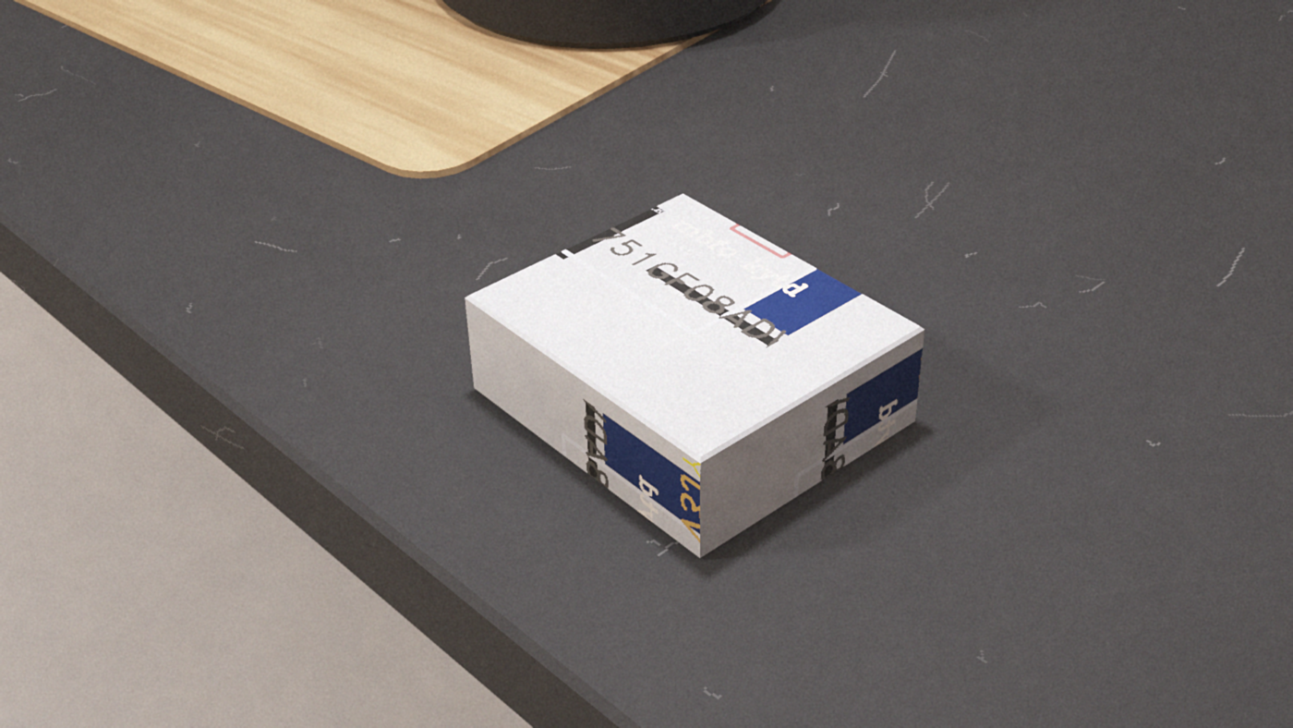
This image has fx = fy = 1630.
1. Is the box at (x=694, y=368) nearer the camera than pixel (x=558, y=245), or is it the reverse? Tell me briefly.
It looks like the box at (x=694, y=368) is nearer.
2. Depth reading at pixel (x=132, y=552)? (in cm) Tell me briefly.
It's 128.0 cm away.
3. So how far away from us is pixel (x=405, y=77) in this picture? (in cm) Tell me briefly.
Maybe 53.8 cm.
4. Check whether pixel (x=764, y=479) lies at a greater depth than pixel (x=481, y=172).
no
5. Could you check which is nearer to the camera, pixel (x=745, y=213) or pixel (x=446, y=692)? Tell me briefly.
That's pixel (x=745, y=213).
